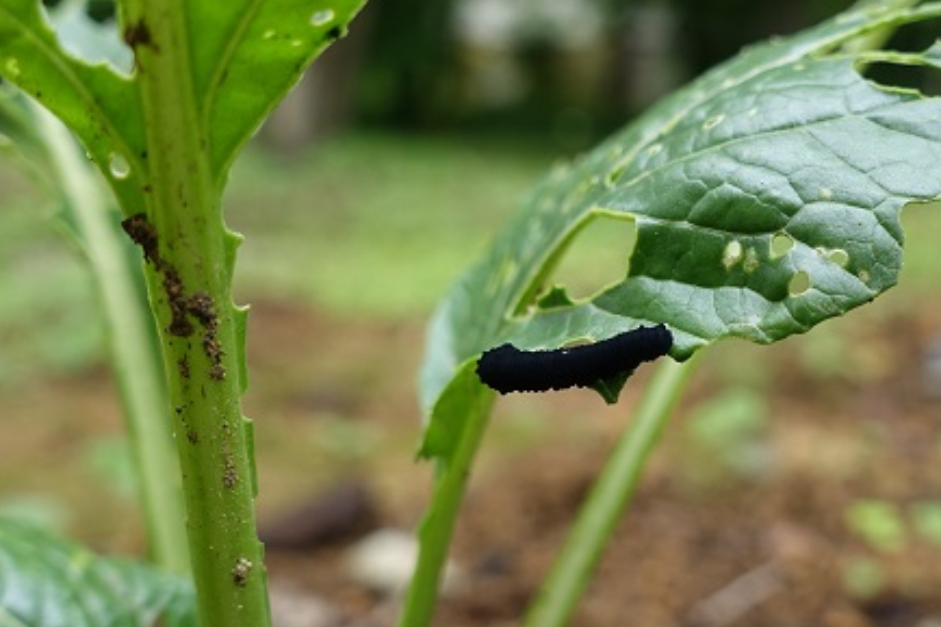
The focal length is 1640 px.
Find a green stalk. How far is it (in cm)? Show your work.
Pixel: (124, 343)
Edges: (42, 109), (185, 569)
Size in the image = sqrt((185 - 42)^2 + (569 - 109)^2) = 482 px
Actual size ≈ 5.8 cm
Distance = focal length * actual size / size in the image = 1640 * 5.8 / 482 = 19.7 cm
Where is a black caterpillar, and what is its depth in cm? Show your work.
Pixel: (571, 361)
Edges: (480, 378), (673, 343)
Size in the image = sqrt((673 - 480)^2 + (378 - 343)^2) = 196 px
Actual size ≈ 1.7 cm
Distance = focal length * actual size / size in the image = 1640 * 1.7 / 196 = 14.2 cm
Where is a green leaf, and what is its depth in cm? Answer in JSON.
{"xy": [755, 198], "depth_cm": 14.0}
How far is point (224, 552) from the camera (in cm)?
14.3
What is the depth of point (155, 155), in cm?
13.4
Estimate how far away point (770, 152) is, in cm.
14.3
